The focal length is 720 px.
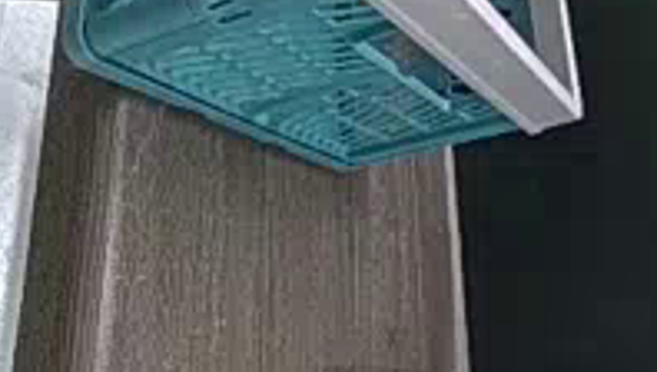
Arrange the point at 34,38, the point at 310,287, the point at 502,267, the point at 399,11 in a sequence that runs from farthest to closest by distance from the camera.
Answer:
the point at 34,38
the point at 502,267
the point at 310,287
the point at 399,11

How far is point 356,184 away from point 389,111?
10.7 cm

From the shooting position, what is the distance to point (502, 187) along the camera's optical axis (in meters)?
0.567

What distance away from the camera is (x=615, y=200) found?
50.9 centimetres

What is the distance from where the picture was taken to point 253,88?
0.355m

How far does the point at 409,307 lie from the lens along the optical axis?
52.3cm

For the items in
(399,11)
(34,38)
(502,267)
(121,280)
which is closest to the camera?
(399,11)

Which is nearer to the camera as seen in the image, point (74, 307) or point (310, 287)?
point (74, 307)

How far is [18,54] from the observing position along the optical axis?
1104mm

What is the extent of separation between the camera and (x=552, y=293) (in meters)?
0.529

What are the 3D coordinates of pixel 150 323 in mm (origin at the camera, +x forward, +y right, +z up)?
(340, -75, -60)

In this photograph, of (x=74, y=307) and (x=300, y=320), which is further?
(x=300, y=320)

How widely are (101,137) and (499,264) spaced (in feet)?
1.086

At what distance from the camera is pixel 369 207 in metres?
0.501

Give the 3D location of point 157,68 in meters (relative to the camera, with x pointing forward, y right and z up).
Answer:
(0.327, -0.072, 0.052)

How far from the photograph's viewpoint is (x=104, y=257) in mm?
329

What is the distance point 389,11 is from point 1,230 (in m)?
0.906

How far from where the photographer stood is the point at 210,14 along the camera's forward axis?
277mm

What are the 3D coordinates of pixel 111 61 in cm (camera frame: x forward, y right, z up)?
(32.1, -8.9, 5.3)

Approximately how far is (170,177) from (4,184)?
0.772 m

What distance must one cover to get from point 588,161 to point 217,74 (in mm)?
311

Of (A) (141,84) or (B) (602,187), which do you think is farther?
(B) (602,187)

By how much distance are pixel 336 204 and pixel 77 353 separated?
196mm
